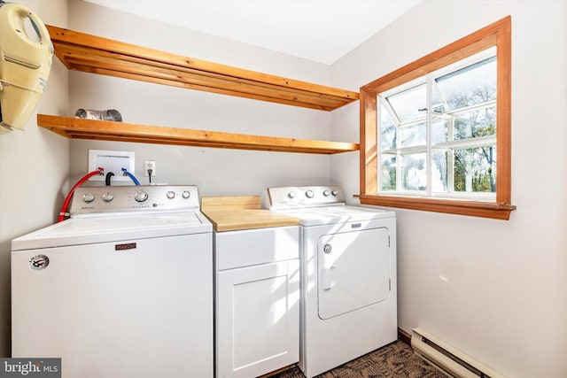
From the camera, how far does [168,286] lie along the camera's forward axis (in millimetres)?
1179

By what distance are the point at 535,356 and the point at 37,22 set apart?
8.47 ft

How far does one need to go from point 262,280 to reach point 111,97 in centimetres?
171

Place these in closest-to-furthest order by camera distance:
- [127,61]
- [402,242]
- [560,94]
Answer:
1. [560,94]
2. [127,61]
3. [402,242]

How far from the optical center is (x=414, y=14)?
1.72 metres

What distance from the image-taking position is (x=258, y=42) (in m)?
2.21

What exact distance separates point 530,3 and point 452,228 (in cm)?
122

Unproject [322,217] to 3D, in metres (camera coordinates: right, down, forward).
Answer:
(0.26, 0.19, 1.57)

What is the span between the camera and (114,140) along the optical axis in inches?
68.7

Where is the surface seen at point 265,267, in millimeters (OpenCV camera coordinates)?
(-104, 452, 1374)

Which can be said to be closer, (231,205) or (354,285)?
(354,285)

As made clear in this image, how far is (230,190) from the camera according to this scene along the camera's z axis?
2.14 meters

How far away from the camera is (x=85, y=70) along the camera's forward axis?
1.68m

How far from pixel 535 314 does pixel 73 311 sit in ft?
7.01

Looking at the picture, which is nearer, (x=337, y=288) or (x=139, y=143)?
(x=337, y=288)

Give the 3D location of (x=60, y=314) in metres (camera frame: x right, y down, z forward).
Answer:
(-0.94, 0.53, 1.01)

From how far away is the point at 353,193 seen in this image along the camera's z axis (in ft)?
7.56

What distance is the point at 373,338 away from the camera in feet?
5.54

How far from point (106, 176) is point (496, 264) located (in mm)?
2515

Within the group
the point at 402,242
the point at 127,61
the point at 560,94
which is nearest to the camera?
the point at 560,94

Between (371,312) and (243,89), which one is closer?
(371,312)

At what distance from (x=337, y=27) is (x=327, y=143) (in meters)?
0.95

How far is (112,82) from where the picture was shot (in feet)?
5.83
